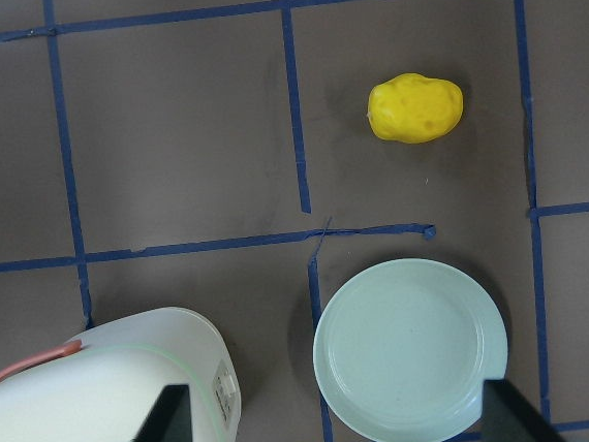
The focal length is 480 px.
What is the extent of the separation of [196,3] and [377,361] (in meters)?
0.420

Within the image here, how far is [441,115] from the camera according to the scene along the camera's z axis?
440 millimetres

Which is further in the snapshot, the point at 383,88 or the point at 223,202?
the point at 223,202

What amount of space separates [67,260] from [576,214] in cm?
54.4

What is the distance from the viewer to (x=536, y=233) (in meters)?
0.502

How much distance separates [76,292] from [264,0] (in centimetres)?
36.7

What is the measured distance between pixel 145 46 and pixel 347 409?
43.5 cm

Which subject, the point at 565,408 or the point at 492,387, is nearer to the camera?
the point at 492,387

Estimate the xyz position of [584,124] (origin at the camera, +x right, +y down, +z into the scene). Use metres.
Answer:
(0.302, -0.101, 0.491)

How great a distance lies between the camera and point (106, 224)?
512 millimetres

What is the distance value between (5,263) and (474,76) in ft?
1.757

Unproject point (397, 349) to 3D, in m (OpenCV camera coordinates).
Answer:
(0.110, 0.138, 0.511)

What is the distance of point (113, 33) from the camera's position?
0.493 m

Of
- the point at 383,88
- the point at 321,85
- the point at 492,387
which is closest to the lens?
the point at 492,387

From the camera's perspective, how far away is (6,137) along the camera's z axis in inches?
19.87

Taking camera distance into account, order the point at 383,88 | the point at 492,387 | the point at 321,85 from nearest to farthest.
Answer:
1. the point at 492,387
2. the point at 383,88
3. the point at 321,85

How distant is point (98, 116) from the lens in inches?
19.73

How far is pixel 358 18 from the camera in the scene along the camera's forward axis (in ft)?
1.592

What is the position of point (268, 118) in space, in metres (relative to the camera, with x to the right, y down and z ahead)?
(-0.027, -0.107, 0.497)

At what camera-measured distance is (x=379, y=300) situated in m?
0.503

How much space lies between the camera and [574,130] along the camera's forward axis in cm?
49.1

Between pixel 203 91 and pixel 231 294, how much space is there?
21.7cm

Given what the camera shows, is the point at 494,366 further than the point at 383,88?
Yes
